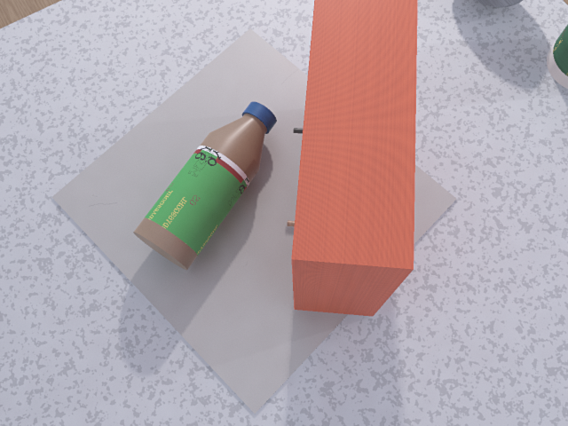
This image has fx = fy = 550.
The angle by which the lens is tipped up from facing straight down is 19°.
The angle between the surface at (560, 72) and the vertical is 1°.
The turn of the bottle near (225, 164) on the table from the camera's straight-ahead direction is 37°.
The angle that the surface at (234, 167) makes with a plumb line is 53°.
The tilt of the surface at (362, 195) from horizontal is 0°.
